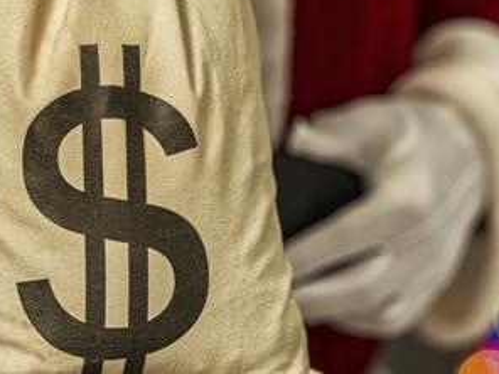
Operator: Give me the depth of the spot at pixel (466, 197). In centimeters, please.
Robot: 122.2
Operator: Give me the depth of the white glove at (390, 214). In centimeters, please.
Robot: 115.8
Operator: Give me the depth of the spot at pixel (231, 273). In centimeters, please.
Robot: 90.7
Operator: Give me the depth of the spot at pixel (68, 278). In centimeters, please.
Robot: 89.0
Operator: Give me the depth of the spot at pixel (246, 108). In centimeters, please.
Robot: 91.9
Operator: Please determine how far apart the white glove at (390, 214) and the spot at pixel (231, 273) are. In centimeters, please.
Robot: 26.1
